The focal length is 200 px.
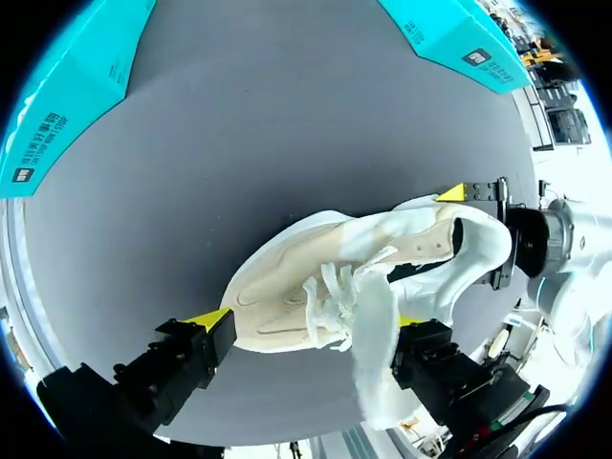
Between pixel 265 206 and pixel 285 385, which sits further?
pixel 285 385

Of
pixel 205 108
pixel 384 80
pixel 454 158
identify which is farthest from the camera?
pixel 454 158

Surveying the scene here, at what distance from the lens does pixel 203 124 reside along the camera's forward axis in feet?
0.54

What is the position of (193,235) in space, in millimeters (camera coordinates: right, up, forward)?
(-110, -1, 180)

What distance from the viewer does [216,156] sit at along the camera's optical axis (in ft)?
0.57

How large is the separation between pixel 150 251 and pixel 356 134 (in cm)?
25.6

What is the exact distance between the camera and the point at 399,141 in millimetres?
203

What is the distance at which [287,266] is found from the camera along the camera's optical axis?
14.9cm

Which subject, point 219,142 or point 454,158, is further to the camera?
point 454,158

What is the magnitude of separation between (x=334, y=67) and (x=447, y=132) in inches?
7.27

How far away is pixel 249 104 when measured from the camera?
17.0cm

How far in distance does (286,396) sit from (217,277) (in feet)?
0.69

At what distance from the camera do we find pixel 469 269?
15.6cm

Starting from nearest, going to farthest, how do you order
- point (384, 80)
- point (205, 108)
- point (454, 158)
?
point (205, 108) → point (384, 80) → point (454, 158)

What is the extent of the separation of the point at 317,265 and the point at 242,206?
9.2 cm

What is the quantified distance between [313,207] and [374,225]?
6.7 centimetres

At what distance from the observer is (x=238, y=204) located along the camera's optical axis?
0.603 ft

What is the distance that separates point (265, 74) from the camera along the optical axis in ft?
0.54

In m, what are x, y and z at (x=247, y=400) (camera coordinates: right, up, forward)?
(-0.086, -0.249, 0.219)

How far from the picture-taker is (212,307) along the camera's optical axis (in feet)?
0.63

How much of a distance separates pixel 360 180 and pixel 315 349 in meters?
0.20

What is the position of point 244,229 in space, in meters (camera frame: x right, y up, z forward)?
(-0.058, 0.005, 0.188)
